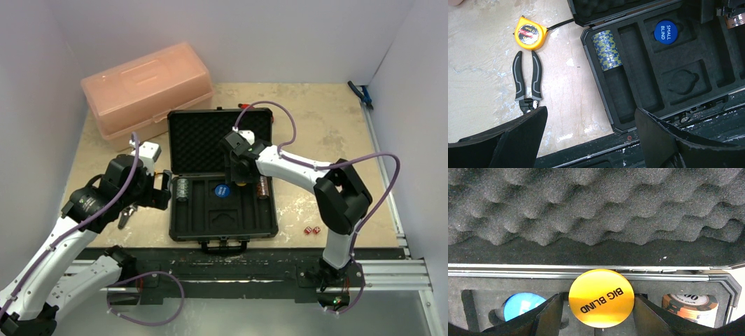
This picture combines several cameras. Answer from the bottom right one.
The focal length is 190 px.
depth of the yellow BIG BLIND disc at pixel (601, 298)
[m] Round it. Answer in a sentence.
I'd say 0.12 meters.
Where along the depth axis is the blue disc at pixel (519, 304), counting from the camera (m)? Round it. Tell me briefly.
Approximately 0.17 meters.
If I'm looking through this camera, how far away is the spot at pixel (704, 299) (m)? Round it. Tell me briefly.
Around 0.14 meters.
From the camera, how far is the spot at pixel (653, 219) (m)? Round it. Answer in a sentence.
It's about 0.12 meters away.
